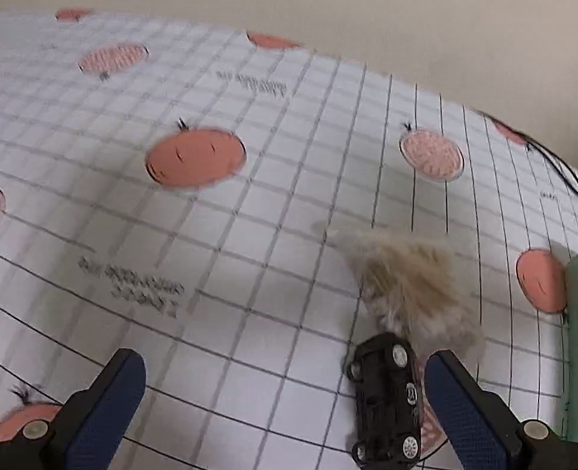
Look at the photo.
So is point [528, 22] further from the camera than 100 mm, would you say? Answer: yes
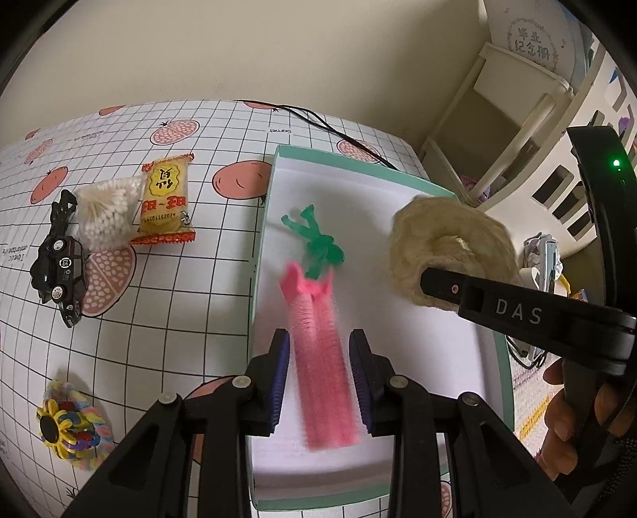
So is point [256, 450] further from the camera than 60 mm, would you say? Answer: yes
